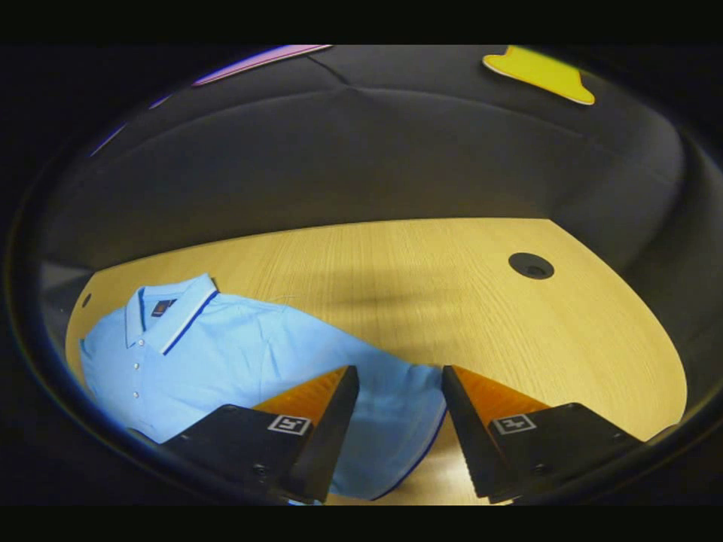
[INFO] depth to pixel (376, 215) (centimeters): 33.5
[INFO] camera range to pixel (416, 126) (centimeters): 21.2
[INFO] nearer item, pixel (481, 303) vs pixel (308, 190): pixel (481, 303)
[INFO] line length pixel (414, 195) to pixel (308, 190) (centimeters): 15.0
[INFO] pixel (319, 203) depth from viewpoint (centimeters): 30.9
[INFO] distance from camera to pixel (334, 232) (centimeters): 33.0
